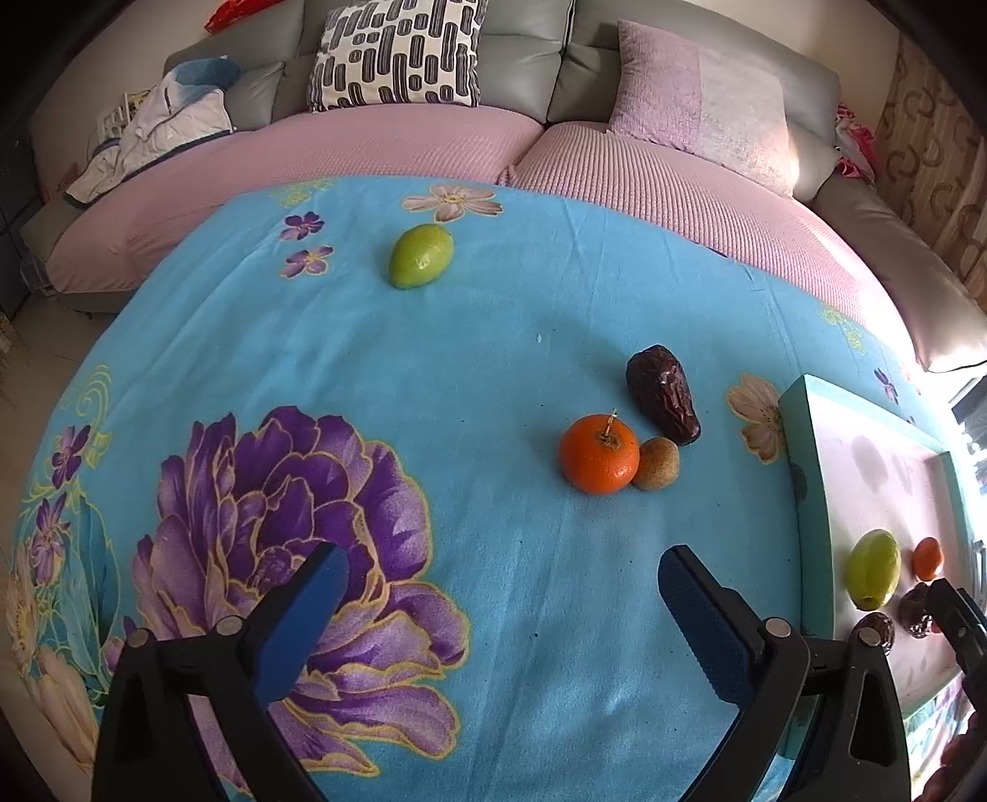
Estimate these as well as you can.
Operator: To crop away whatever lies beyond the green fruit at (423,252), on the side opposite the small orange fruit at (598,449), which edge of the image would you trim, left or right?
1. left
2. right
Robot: 1
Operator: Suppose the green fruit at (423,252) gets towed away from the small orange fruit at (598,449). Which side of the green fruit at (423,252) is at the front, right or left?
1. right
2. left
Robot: 2
